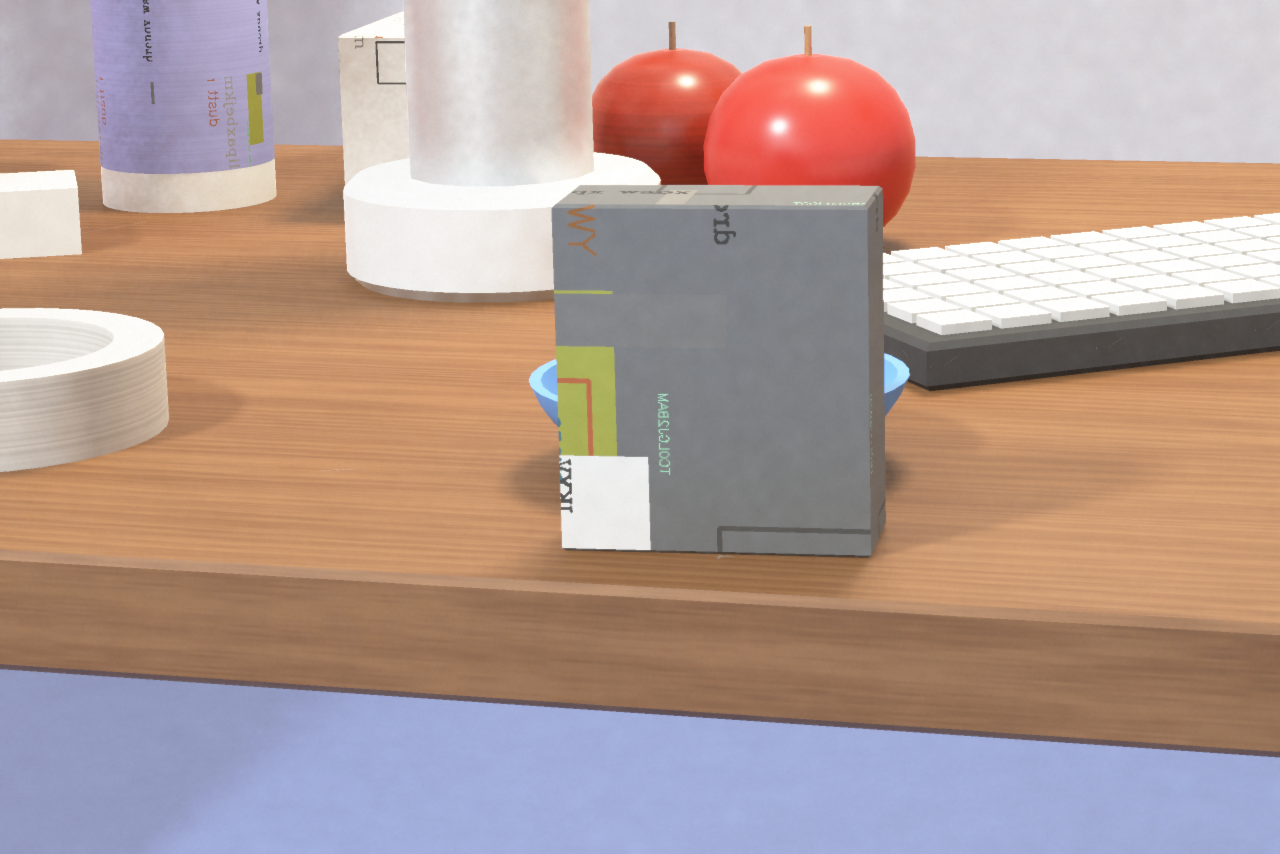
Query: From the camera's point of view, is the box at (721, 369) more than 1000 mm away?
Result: No
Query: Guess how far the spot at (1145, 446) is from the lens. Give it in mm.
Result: 869 mm or so.
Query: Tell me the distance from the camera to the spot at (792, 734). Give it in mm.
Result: 3513 mm or so.
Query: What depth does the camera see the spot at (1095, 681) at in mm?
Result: It's roughly 725 mm from the lens.
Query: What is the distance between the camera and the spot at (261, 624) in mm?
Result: The spot at (261, 624) sits about 781 mm away.
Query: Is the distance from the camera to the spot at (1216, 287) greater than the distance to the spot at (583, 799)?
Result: No
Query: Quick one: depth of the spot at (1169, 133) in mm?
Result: Somewhere near 3476 mm.
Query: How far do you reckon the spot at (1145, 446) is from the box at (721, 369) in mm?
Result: About 154 mm apart.
